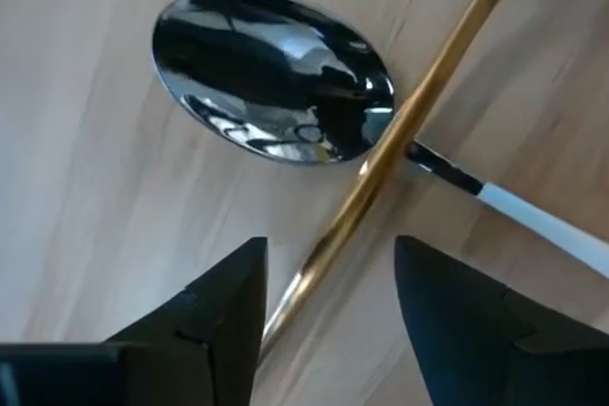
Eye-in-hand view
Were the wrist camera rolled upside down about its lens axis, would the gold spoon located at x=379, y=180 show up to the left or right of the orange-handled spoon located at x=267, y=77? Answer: Left.
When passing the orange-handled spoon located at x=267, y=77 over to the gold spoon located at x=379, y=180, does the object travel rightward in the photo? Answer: Yes.
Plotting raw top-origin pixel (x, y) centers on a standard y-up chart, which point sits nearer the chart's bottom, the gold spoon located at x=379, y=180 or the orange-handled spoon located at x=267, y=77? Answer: The orange-handled spoon.
